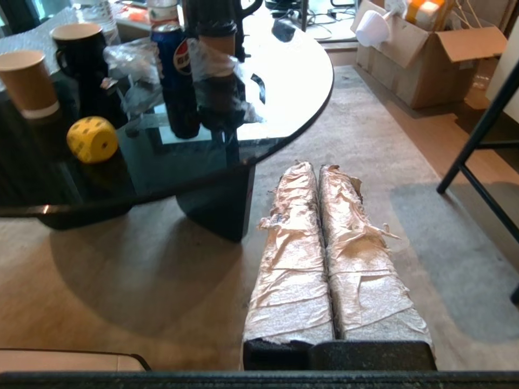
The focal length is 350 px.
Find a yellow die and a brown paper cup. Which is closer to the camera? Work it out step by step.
Yellow die: at (91, 136), depth ≈ 49.9 cm
Brown paper cup: at (19, 68), depth ≈ 55.2 cm
Comparison: 49.9 < 55.2
Closer to the camera: yellow die
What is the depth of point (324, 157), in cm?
126.2
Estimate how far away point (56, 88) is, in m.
0.694
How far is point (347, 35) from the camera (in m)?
2.165
